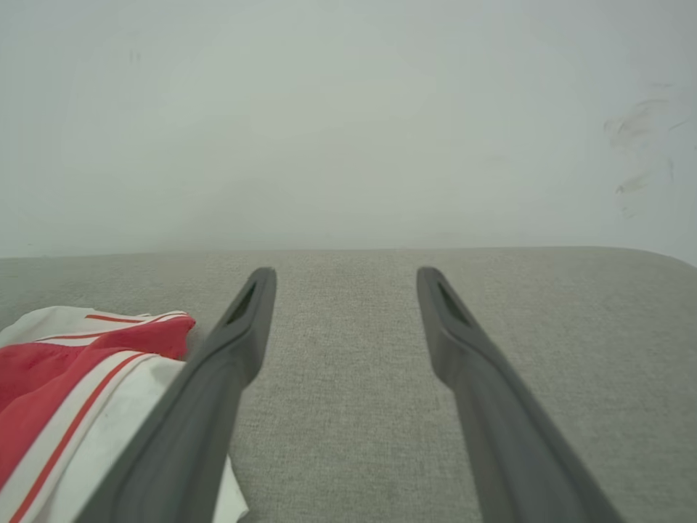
### Pixel (x=447, y=264) closer than 60 centimetres to the lens? Answer yes or no.
Yes.

### Pixel (x=304, y=373) closer than 10 centimetres to the lens? Answer yes or no.
No.

### Pixel (x=76, y=90) closer than 100 centimetres to the lens? Answer yes or no.
Yes.

### Pixel (x=507, y=285) closer than 19 centimetres to the lens? Answer yes or no.
No.

